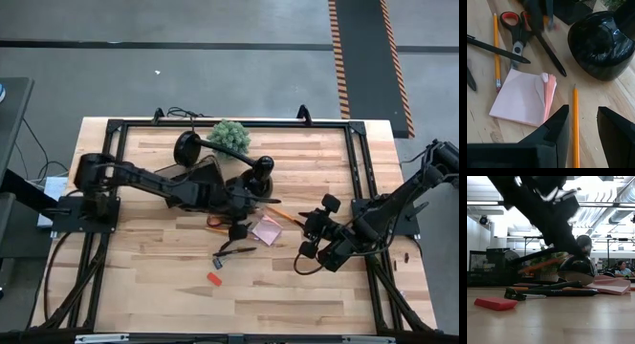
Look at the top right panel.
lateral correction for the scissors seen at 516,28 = left
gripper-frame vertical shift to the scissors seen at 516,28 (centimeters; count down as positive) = -5.5
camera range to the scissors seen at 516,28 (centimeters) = 29.0
